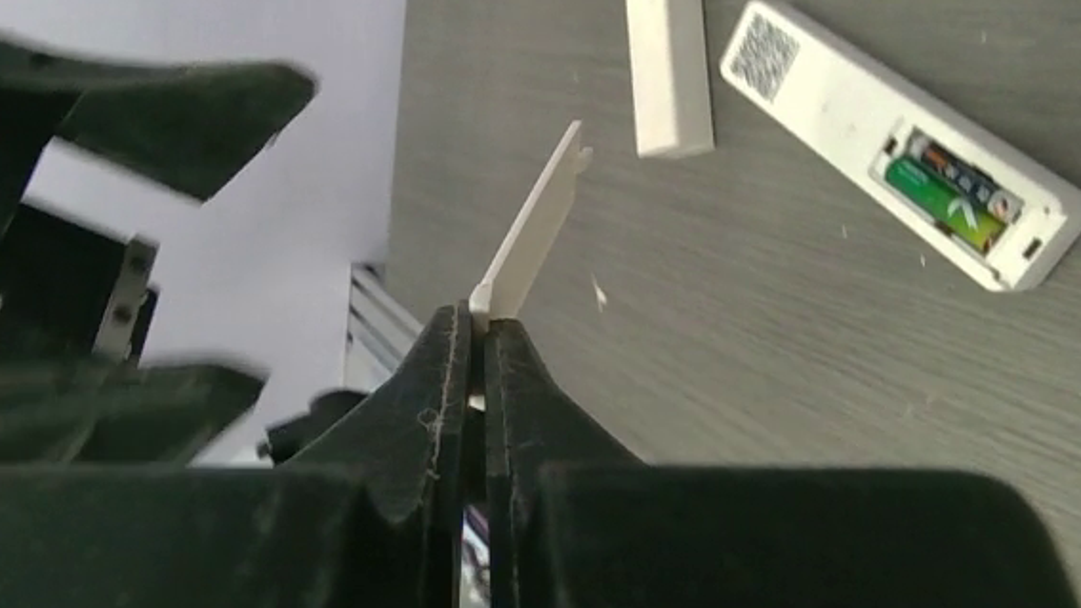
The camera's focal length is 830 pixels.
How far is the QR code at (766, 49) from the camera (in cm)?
32.2
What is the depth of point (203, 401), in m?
0.183
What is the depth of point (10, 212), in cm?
24.1
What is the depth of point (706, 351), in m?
0.392
